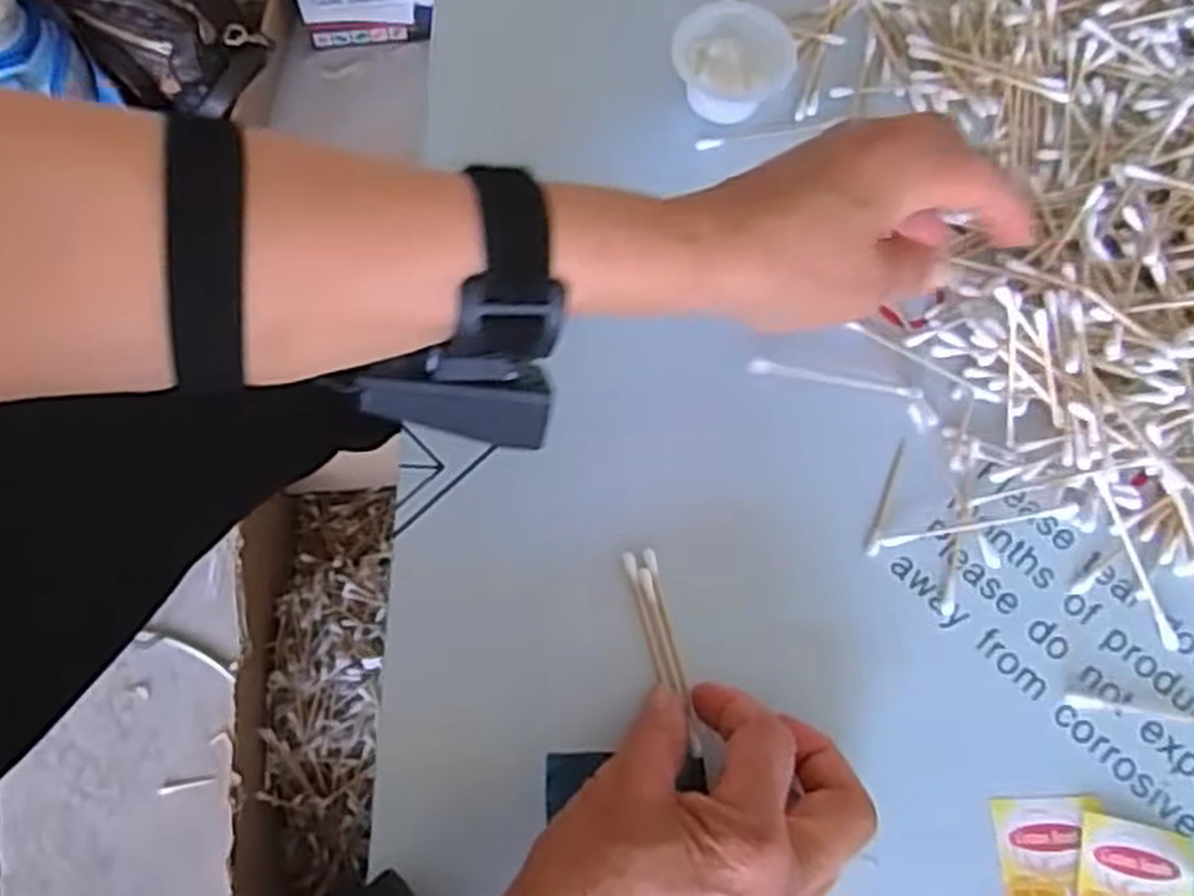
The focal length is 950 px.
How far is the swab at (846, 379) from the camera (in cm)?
39.8
